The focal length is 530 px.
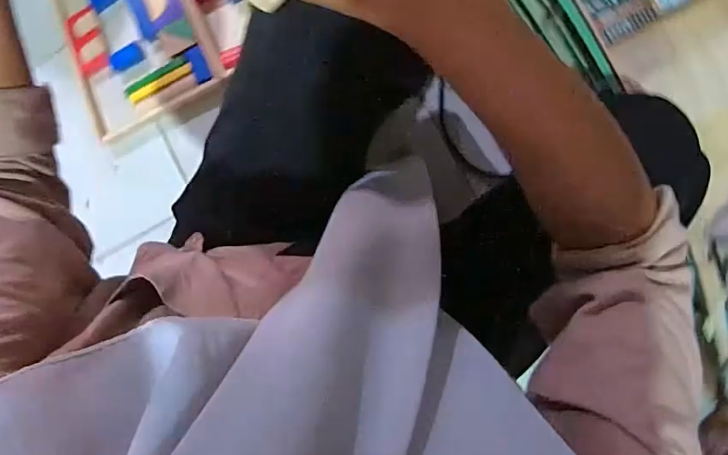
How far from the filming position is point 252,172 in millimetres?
456

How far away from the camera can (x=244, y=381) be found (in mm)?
201

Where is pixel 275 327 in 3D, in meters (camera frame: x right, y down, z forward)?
(-0.039, 0.046, 0.235)

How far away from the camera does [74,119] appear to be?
2.781 ft

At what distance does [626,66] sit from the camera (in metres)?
0.49

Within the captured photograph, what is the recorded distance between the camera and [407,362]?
227 millimetres

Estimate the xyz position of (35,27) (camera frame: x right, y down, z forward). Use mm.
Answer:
(-644, -392, 846)

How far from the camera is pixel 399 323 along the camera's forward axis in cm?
25.1

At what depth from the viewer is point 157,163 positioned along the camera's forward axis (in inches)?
33.54

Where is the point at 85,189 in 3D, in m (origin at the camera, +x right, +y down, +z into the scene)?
(-0.497, -0.061, 0.855)

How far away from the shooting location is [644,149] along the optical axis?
0.46 metres

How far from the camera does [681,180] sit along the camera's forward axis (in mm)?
426
